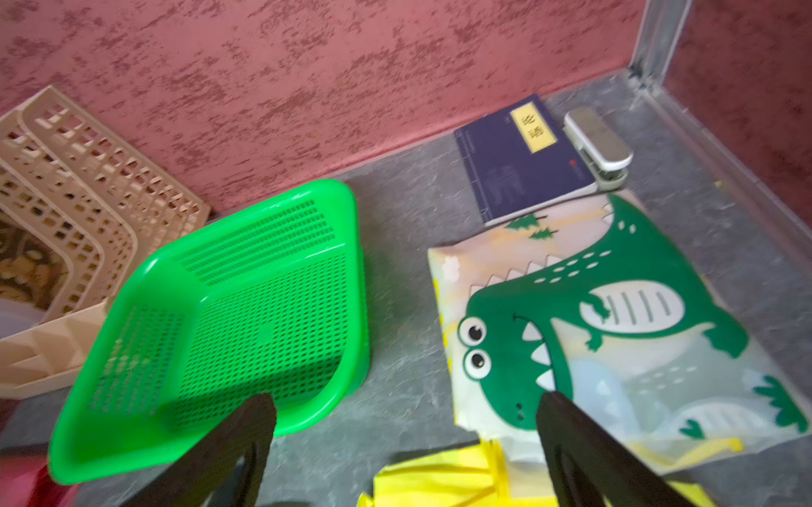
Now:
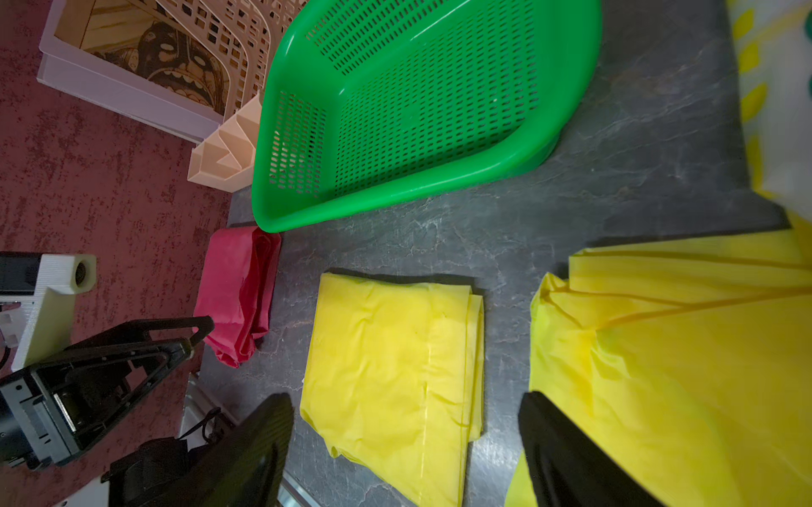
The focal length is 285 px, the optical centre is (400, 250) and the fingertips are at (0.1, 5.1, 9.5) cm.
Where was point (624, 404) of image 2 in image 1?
out of view
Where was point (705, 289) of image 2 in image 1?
[449, 495]
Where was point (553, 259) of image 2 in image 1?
[369, 474]
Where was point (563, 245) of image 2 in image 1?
[375, 460]
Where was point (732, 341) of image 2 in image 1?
out of view
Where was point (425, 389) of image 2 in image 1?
out of view
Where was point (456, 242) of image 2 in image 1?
[296, 462]
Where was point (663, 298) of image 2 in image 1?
out of view
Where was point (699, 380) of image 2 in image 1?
out of view
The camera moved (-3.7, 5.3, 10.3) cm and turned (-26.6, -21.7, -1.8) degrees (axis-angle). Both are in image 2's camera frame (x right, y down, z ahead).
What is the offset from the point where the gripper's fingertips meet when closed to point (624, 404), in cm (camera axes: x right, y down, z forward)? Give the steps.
Match in image 1: out of view, so can't triangulate
Depth by eye ≈ 16.2 cm
Right of the camera ≈ 12.7 cm
Down from the camera ≈ 8.3 cm
Offset = (right, down, depth) − fingertips = (12.7, 8.3, 16.2) − (0.1, 5.1, 9.5) = (12.6, 3.2, 6.7) cm
Would closing now pinch that exact spot? no
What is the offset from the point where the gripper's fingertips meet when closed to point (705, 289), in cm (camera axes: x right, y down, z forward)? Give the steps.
Match in image 1: (449, 495)
Lens distortion: small
Without the rotation = (449, 495) rotated by (26.6, 21.7, 1.8) degrees = (542, 339)
Shift in x = 542 − 705 = -163 px
Pixels from centre = 542 − 400 = 142 px
Depth = (focal length × move right − pixels from centre × move ahead) ÷ shift = (285 × (-3.7) − 142 × 10.3) ÷ (-163) = (-1054.5 − 1462.6) ÷ (-163) = -2517.1 ÷ (-163) = 15.4 cm
Right of the camera ≈ 16.6 cm
Down from the camera ≈ 2.0 cm
Offset = (right, down, depth) − fingertips = (16.6, 2.0, 15.4) − (0.1, 5.1, 9.5) = (16.5, -3.1, 5.9) cm
Would closing now pinch that exact spot? no
